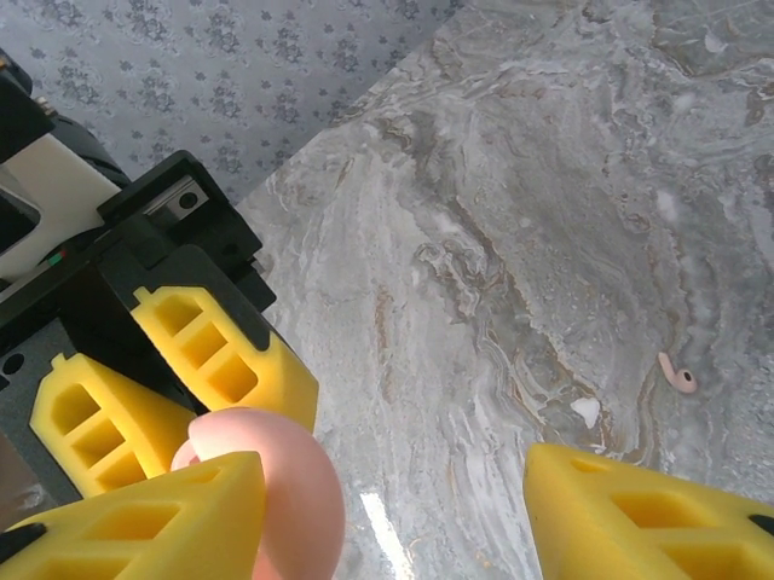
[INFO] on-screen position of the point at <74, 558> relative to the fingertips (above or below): Below.
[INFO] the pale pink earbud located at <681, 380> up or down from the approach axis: Down.
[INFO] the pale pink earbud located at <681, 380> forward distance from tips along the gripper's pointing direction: 7.5 inches.
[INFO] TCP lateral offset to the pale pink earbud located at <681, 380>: 7.8 inches right.
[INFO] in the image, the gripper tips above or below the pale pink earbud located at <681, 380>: Below.
